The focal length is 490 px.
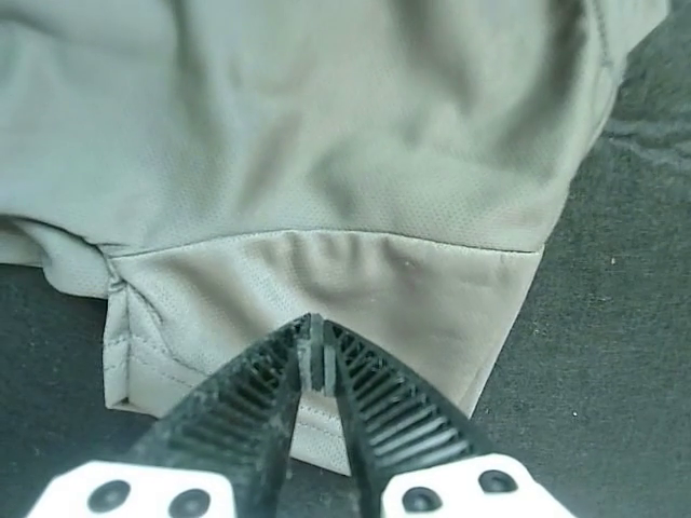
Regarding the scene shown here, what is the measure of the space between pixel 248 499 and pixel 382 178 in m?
0.104

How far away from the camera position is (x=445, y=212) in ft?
0.508

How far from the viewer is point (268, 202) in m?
0.159

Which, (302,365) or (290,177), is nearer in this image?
(302,365)

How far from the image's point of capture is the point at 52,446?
0.622ft

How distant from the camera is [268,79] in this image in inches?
5.99

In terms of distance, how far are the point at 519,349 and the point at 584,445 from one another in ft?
0.168

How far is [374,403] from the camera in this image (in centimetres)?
9.8

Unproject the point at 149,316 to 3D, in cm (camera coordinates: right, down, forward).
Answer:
(-6.3, 2.1, 16.2)

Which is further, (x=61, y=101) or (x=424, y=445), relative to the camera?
(x=61, y=101)

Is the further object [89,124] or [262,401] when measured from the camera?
[89,124]

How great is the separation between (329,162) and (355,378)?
0.254ft

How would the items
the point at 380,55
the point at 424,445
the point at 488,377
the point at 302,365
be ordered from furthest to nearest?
the point at 488,377
the point at 380,55
the point at 302,365
the point at 424,445

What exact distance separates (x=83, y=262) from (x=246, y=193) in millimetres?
57

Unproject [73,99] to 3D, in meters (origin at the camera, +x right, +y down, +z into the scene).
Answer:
(-0.085, -0.049, 0.157)

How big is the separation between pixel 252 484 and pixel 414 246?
9.4 centimetres

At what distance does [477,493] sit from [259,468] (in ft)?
0.117

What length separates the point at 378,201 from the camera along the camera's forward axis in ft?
0.514

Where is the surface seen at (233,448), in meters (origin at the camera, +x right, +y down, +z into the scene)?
(-0.019, 0.034, 0.086)

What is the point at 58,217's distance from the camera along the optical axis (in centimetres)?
15.4

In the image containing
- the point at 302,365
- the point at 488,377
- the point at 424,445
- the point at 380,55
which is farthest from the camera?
the point at 488,377

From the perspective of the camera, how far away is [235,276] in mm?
160

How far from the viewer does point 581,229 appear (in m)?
0.180
